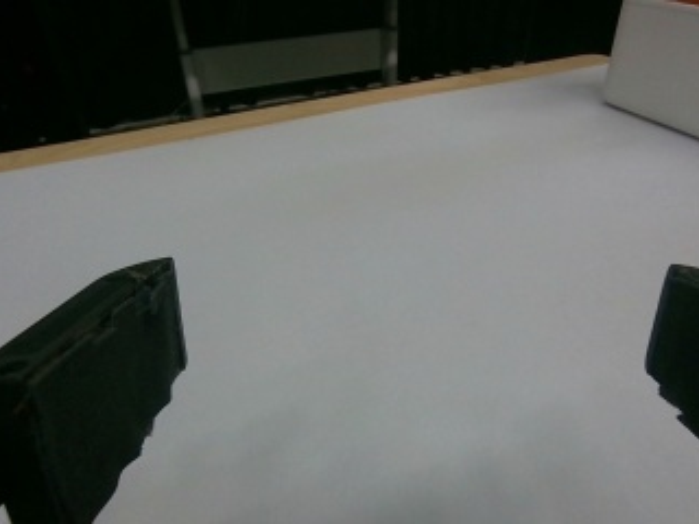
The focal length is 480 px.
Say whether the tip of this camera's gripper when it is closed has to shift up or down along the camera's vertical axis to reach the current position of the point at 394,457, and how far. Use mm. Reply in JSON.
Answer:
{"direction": "down", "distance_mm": 62}

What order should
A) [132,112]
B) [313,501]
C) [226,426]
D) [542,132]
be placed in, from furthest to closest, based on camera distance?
[132,112]
[542,132]
[226,426]
[313,501]

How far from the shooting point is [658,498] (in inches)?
6.02

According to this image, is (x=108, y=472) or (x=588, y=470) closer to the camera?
(x=108, y=472)

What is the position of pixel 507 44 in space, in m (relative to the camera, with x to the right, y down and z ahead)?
(0.684, -0.938, 2.010)

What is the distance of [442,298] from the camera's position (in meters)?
0.235

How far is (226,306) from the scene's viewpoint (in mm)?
234

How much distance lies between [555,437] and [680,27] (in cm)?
36.6

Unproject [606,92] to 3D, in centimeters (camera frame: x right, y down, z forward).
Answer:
(24.5, -16.2, 44.0)

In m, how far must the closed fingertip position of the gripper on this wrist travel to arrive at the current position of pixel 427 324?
0.113

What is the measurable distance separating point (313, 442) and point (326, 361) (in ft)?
0.125

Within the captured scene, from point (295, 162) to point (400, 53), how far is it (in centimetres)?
171.2

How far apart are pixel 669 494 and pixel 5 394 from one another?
0.188m

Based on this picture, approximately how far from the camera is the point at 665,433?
17.2 cm

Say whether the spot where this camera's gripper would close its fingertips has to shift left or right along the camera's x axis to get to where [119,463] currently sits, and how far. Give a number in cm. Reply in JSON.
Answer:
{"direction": "left", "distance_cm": 5.0}

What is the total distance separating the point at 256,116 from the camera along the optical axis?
48.9 centimetres

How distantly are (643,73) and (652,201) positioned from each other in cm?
16.9

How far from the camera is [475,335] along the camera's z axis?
0.215 m

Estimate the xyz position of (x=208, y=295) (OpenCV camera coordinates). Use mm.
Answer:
(-70, 17, 241)

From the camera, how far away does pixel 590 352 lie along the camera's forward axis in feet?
0.669

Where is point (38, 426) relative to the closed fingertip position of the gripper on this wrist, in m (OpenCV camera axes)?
(-0.052, 0.012, -0.055)

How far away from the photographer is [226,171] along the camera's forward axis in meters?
0.352

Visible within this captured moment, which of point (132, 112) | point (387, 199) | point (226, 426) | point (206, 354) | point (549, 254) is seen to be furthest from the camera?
point (132, 112)

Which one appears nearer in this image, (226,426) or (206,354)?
(226,426)

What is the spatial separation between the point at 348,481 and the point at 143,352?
0.358 ft

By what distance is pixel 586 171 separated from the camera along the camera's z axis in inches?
13.40

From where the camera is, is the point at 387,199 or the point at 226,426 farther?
the point at 387,199
